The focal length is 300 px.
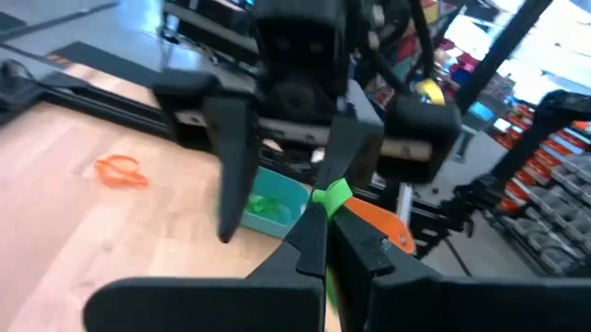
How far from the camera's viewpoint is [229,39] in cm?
86.4

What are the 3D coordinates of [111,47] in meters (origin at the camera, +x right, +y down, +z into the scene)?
(-1.695, -1.103, 2.689)

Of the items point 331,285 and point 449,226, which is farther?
point 449,226

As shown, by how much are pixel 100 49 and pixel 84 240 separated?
286.6 centimetres

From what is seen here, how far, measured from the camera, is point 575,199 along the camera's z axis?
2.880 m

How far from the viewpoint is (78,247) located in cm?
34.5

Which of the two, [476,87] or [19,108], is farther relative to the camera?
[476,87]

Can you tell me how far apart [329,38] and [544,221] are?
12.829 ft

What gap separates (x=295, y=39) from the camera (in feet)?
0.529

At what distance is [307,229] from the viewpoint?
82 millimetres

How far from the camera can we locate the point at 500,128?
372.5cm

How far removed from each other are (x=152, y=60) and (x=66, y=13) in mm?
911

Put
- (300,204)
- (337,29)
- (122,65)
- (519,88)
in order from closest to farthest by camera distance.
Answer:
1. (337,29)
2. (300,204)
3. (122,65)
4. (519,88)

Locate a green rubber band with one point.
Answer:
(331,195)

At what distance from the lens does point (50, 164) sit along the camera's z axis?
0.416 metres

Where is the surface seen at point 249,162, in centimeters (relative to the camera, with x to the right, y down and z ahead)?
(-2.8, -0.4, 17.4)

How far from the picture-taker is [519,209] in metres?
3.292

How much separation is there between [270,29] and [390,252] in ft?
0.438
